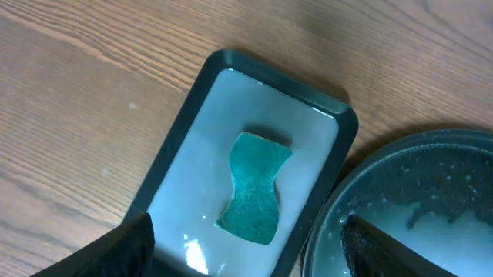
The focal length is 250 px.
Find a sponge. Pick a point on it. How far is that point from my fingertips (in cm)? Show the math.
Where the fingertips would meet: at (245, 227), depth ~ 9.5 cm
Sponge: at (249, 219), depth ~ 27.4 cm
Forward = object depth - fingertip depth = 27.4 - 9.5 = 17.9 cm
Right of the fingertips ~ 0.2 cm
Down from the fingertips ~ 5.5 cm
Distance = sqrt(forward**2 + right**2 + down**2) = sqrt(17.9**2 + 0.2**2 + 5.5**2) = 18.7 cm
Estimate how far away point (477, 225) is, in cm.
29.7
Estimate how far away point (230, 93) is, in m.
0.32
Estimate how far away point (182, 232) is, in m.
0.30
